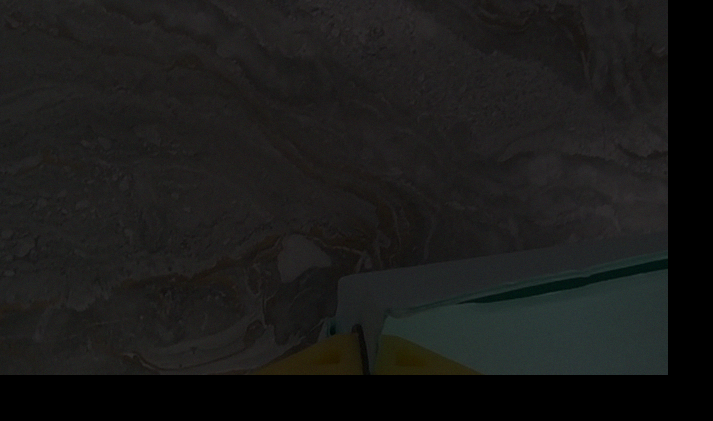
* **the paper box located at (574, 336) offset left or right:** right 5.9 cm
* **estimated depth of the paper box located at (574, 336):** 13.4 cm
